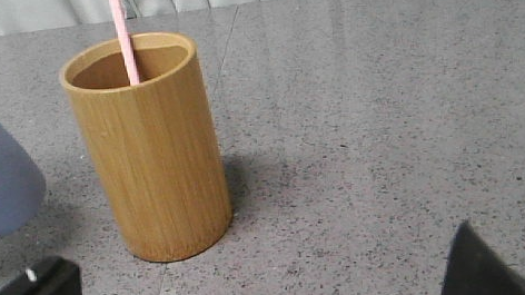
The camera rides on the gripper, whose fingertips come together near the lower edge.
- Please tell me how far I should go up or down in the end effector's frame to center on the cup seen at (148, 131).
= down by 3.2 cm
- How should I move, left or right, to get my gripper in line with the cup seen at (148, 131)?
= left
